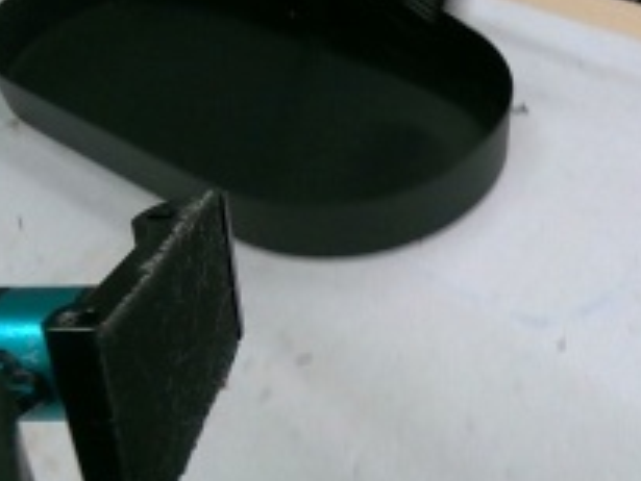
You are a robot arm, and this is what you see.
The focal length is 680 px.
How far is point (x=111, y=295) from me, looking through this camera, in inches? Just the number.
3.2
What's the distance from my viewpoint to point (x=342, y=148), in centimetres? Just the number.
32.1
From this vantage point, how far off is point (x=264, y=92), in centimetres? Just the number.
36.1
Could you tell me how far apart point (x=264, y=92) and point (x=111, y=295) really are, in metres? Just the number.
0.292
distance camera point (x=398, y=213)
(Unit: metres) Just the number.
0.259
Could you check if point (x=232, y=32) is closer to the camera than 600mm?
yes
